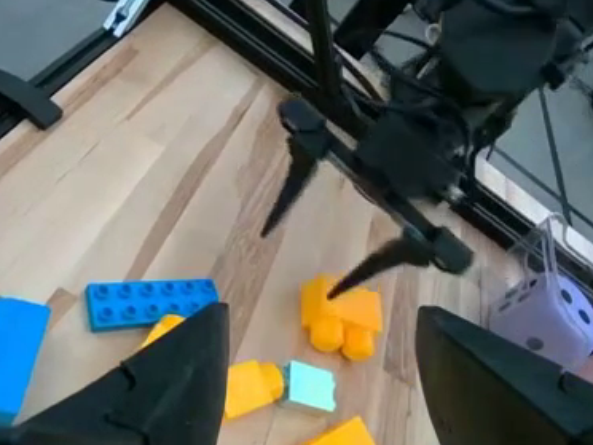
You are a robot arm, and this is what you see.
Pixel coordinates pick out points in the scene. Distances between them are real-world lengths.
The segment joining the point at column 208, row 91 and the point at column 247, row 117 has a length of 4.9 centimeters.
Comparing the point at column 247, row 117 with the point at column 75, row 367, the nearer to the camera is the point at column 75, row 367.
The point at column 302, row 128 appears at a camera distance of 37.6 centimeters.
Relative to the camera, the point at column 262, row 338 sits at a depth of 40.5 centimeters.
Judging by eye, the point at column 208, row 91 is 54.2 centimeters from the camera.
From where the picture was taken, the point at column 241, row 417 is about 35.9 centimeters away.
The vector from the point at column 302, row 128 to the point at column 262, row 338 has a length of 16.5 centimeters.
